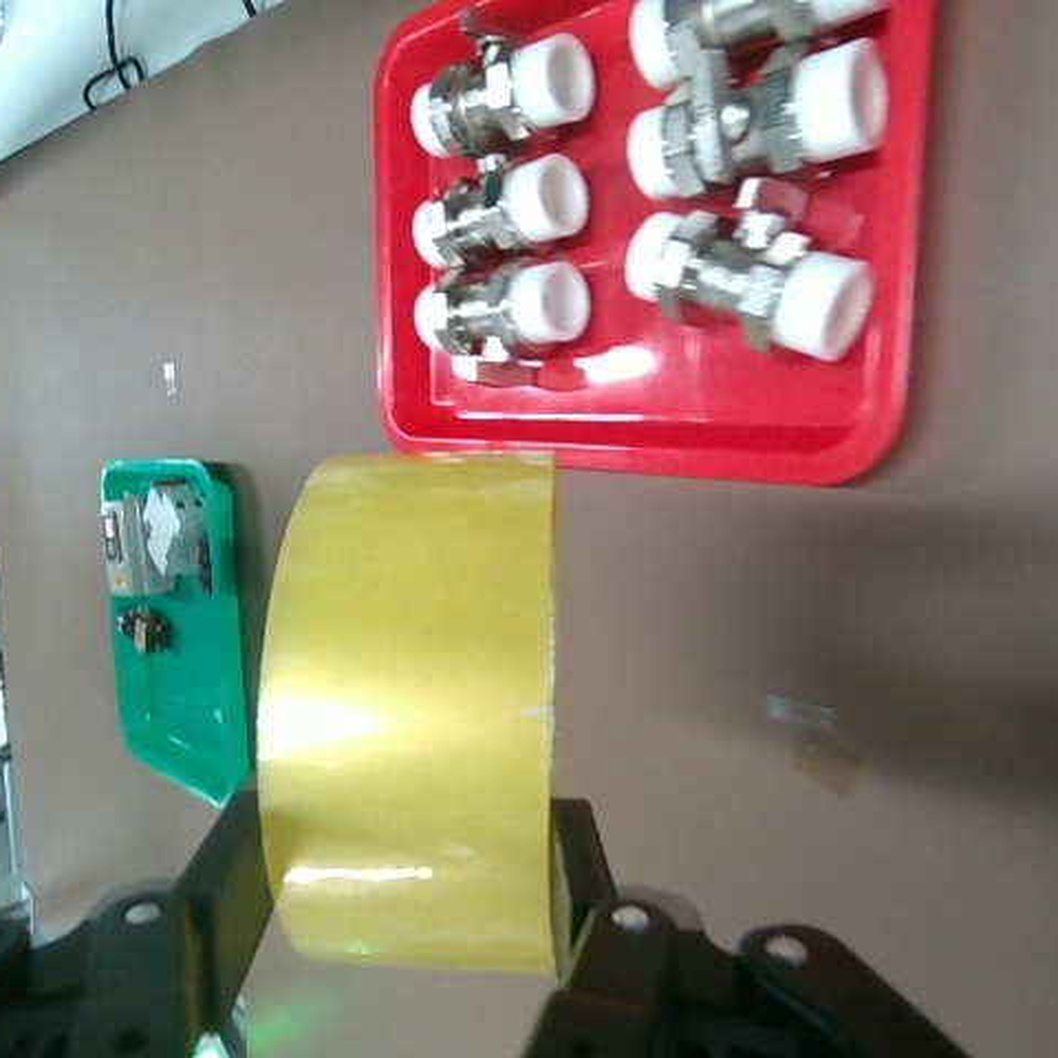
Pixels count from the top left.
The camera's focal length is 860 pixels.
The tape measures 49 mm across.
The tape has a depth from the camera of 140 mm.
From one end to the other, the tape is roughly 94 mm.
